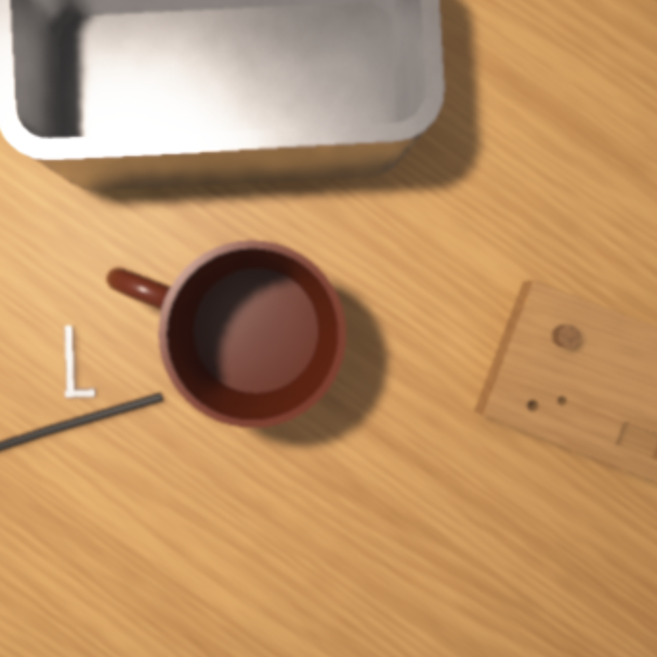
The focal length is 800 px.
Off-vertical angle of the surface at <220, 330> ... 90°
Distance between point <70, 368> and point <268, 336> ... 9.2 cm
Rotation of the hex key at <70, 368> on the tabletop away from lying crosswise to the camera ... 88°
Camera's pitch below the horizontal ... 86°
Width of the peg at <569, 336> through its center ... 1.0 cm
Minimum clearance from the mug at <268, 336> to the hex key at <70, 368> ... 3.9 cm
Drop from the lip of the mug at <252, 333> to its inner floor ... 6.7 cm
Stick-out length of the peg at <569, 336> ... 0.8 cm
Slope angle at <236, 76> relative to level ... 0°
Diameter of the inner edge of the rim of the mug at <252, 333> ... 6.5 cm
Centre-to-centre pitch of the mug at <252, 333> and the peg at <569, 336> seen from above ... 13.7 cm
